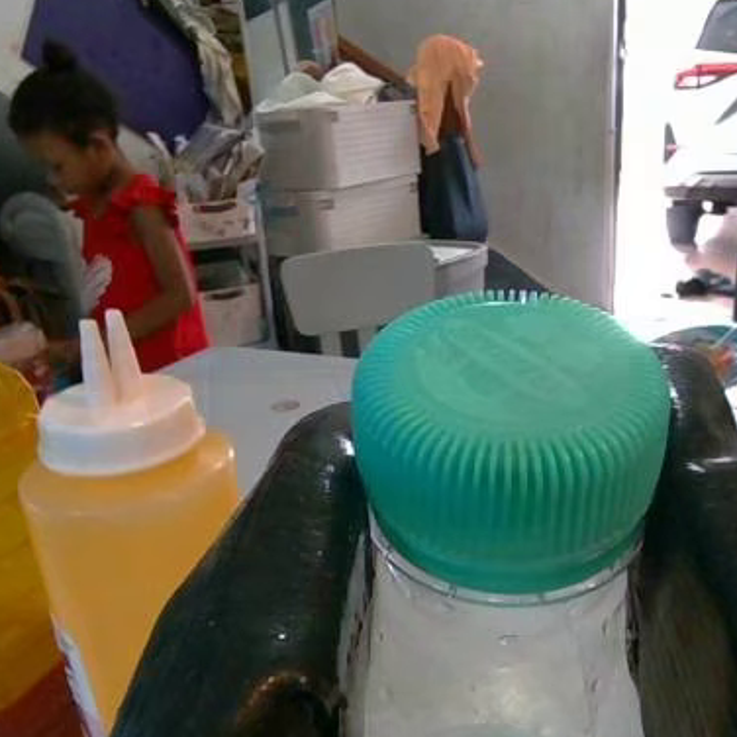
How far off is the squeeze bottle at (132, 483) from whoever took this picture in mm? 184
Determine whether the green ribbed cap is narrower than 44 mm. Yes
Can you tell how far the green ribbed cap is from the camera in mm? 67
